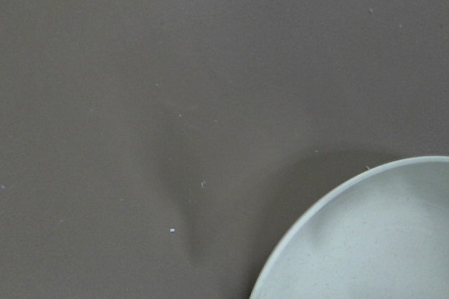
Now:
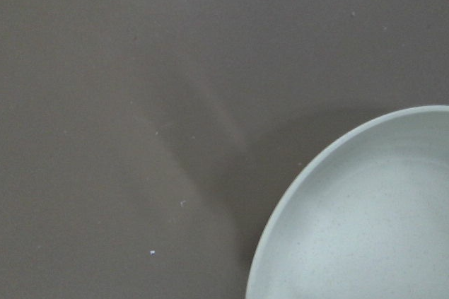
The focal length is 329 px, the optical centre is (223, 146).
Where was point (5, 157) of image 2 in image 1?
[33, 142]
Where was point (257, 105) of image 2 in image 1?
[272, 102]
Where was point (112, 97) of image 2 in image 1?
[137, 89]
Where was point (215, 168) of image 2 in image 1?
[231, 160]
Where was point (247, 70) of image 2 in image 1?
[264, 68]
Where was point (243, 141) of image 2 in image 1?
[258, 135]
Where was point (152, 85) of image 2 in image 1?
[175, 79]
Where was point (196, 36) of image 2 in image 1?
[218, 35]
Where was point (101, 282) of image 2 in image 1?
[120, 265]
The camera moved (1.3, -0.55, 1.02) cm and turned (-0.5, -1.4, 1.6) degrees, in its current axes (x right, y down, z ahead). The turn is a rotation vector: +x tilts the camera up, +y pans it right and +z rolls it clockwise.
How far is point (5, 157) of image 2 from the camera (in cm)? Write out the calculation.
Match in image 1: (33, 142)
Lens distortion: small
Corrected for the turn = (33, 142) rotated by (0.5, 1.4, -1.6) degrees = (43, 144)
Shift in x = 43 - 5 = 38 px
Pixels from centre = 43 - 223 = -180 px
Depth = (focal length * move right - pixels from centre * move ahead) / shift = (329 * 1.3 - (-180) * 1.02) / 38 = (427.7 - (-183.6)) / 38 = 611.3 / 38 = 16.1 cm
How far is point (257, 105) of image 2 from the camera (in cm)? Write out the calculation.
Match in image 1: (272, 102)
Lens distortion: small
Corrected for the turn = (272, 102) rotated by (0.5, 1.4, -1.6) degrees = (279, 97)
Shift in x = 279 - 257 = 22 px
Pixels from centre = 279 - 223 = 56 px
Depth = (focal length * move right - pixels from centre * move ahead) / shift = (329 * 1.3 - 56 * 1.02) / 22 = (427.7 - 57.12) / 22 = 370.58 / 22 = 16.8 cm
